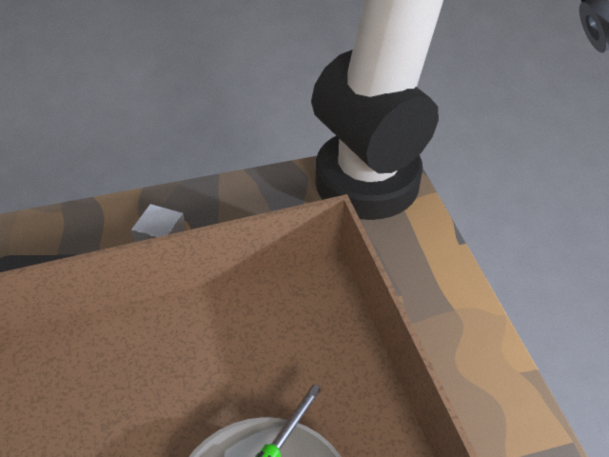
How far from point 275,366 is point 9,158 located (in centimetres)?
157.2

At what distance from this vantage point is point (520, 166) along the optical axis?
1.830 metres

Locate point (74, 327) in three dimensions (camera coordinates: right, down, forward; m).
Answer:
(-0.204, 0.087, 0.583)

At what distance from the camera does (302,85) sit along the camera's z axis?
2.090 meters

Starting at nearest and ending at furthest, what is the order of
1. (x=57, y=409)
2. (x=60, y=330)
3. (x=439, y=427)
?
1. (x=439, y=427)
2. (x=57, y=409)
3. (x=60, y=330)

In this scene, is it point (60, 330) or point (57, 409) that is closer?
point (57, 409)

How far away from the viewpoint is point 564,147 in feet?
6.177

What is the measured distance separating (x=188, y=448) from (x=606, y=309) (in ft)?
4.155

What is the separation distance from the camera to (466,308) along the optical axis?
59.7 cm

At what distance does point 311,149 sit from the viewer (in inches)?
74.17

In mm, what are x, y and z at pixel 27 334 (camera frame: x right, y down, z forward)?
(-244, 93, 578)

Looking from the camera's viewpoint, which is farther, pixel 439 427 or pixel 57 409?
pixel 57 409

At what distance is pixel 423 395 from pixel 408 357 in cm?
3.1

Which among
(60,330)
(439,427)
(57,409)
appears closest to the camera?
(439,427)

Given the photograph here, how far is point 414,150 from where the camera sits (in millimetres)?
632

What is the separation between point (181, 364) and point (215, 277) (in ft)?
0.297

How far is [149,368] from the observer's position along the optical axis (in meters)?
0.554

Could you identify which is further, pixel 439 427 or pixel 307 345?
pixel 307 345

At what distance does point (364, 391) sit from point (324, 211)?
6.33 inches

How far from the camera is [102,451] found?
50.6 cm

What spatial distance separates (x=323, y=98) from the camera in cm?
62.6

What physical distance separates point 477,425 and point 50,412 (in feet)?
1.119

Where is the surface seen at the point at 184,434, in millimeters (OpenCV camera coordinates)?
(-94, 161, 515)
